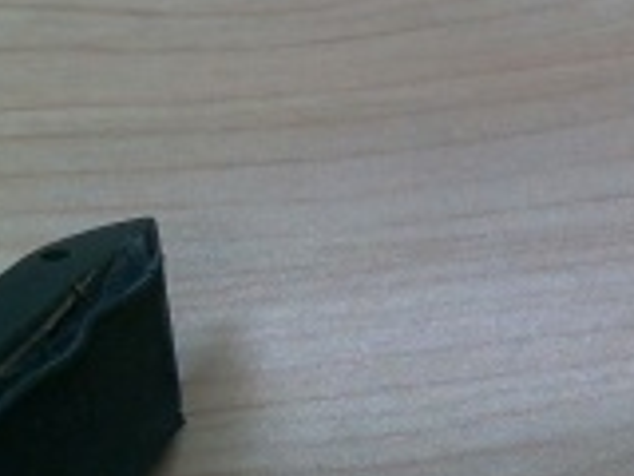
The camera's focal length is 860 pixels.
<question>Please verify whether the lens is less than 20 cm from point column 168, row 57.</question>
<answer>Yep</answer>
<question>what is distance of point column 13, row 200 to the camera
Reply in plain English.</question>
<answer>Estimated at 12 cm.</answer>
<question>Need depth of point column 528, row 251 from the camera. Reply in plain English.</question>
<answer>Approximately 10 cm.</answer>
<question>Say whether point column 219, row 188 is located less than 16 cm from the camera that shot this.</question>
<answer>Yep</answer>
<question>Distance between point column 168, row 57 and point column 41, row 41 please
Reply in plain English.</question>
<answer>I'd say 2 cm.</answer>
